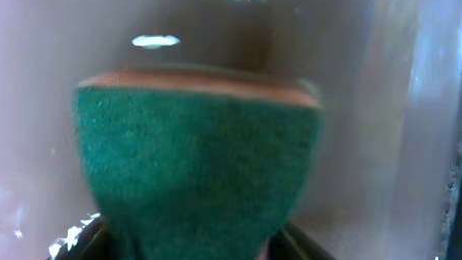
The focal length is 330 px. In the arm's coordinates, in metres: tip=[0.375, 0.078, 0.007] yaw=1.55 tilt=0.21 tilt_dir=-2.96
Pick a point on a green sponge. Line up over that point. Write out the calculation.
Green sponge: pixel (197, 155)
Spot straight below the gripper: (190, 234)
Offset right in the image ≈ 0.002 m
Offset up in the image ≈ 0.029 m
Image right, in the arm's axes = (cos(yaw), sin(yaw)) = (cos(1.55), sin(1.55)) = (0.021, 1.000)
Image up, in the arm's axes = (-sin(yaw), cos(yaw)) = (-1.000, 0.021)
Move = offset right · image right + offset up · image up = 0.002 · (0.021, 1.000) + 0.029 · (-1.000, 0.021) = (-0.029, 0.003) m
Goal = tip + move = (0.375, 0.078) + (-0.029, 0.003) = (0.346, 0.081) m
Length of the move = √((-0.029)² + 0.003²) = 0.029 m
Lined up before moving (within 0.02 m)? 0.029 ≥ 0.02, so no
